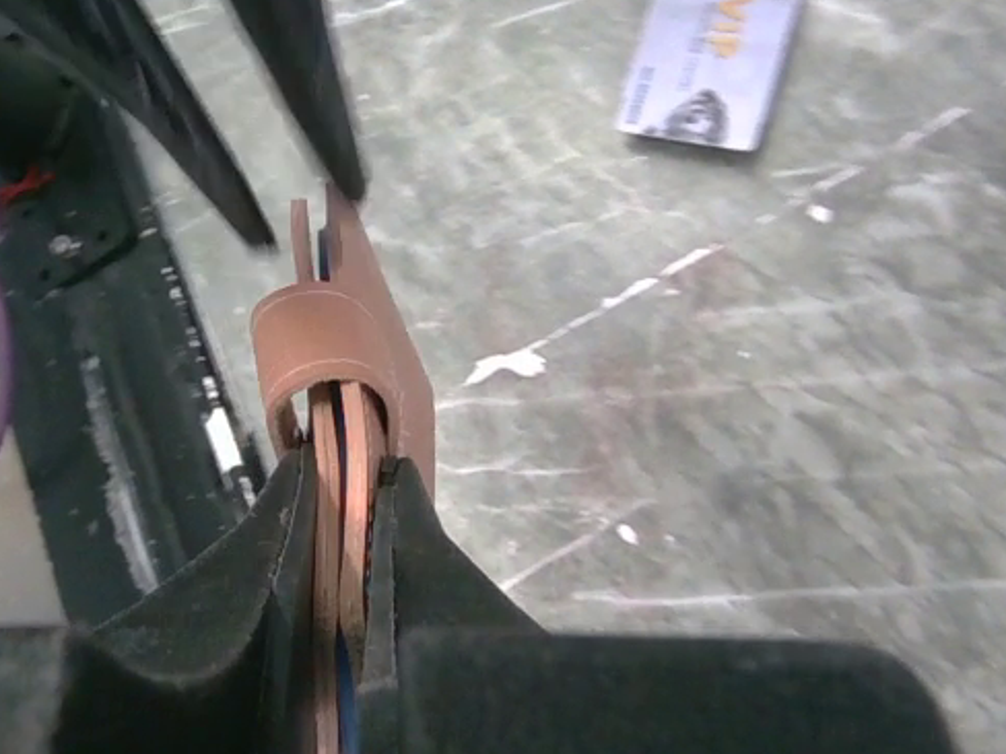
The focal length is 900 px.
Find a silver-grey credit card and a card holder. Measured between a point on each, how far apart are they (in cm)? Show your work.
Silver-grey credit card: pixel (720, 31), depth ≈ 35.4 cm
Card holder: pixel (334, 355), depth ≈ 13.9 cm
Difference in the image plane ≈ 19.1 cm
Depth difference = 35.4 - 13.9 = 21.5 cm
Total distance = √(difference in the image plane² + depth difference²) = √(19.1² + 21.5²) = 28.8 cm
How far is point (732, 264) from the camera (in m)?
0.349
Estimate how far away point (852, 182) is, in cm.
33.7
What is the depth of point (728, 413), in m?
0.340
